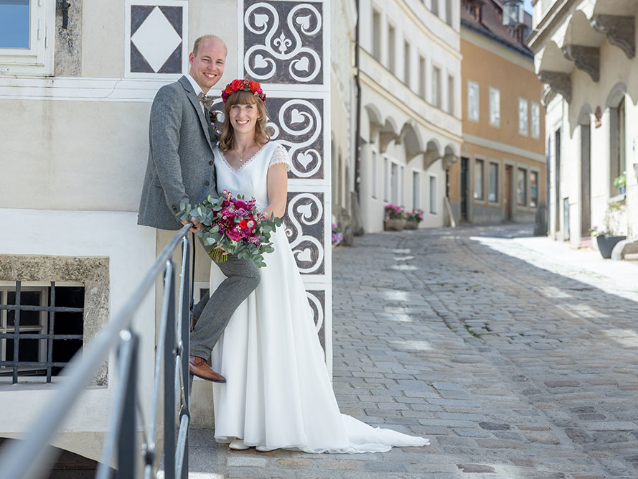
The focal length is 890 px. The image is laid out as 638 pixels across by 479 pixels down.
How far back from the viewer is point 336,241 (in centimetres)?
1660

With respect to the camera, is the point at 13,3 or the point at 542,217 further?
the point at 542,217

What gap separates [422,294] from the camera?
10784mm

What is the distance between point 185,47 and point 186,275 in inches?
76.1

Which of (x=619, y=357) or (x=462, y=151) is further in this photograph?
(x=462, y=151)

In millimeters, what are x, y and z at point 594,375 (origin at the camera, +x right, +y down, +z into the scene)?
(1956, 968, 6333)

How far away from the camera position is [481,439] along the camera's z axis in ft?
16.0

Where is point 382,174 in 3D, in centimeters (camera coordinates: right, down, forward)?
(189, -193, 2634)

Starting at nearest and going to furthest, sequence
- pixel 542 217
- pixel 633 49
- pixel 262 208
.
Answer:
pixel 262 208 → pixel 633 49 → pixel 542 217

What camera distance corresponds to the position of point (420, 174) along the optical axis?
30897 millimetres

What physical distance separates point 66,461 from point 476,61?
30.7 metres

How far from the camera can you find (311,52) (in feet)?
17.2

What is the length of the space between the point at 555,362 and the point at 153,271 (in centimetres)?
537

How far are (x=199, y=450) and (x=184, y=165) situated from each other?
58.7 inches

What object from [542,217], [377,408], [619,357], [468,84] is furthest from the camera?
[468,84]

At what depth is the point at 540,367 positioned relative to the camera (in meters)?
6.70

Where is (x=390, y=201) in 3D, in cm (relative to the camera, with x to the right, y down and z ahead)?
(225, -119, 2783)

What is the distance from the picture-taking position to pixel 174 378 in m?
2.80

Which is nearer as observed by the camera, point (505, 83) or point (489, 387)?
point (489, 387)

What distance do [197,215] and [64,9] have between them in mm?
1877

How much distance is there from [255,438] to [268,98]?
1.98 meters

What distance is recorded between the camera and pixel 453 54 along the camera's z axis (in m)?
32.0

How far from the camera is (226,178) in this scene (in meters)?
4.58
